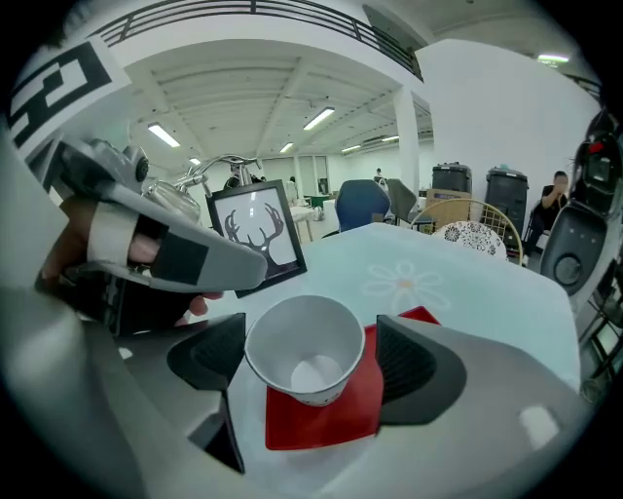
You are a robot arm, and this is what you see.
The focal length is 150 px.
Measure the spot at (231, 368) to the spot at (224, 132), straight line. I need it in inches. Close to 176.0 in.
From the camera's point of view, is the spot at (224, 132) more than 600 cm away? no
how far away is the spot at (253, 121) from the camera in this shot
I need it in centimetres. Estimated at 266.1 cm.
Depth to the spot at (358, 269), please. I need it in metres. Approximately 0.290 m.
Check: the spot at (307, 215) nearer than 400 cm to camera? yes
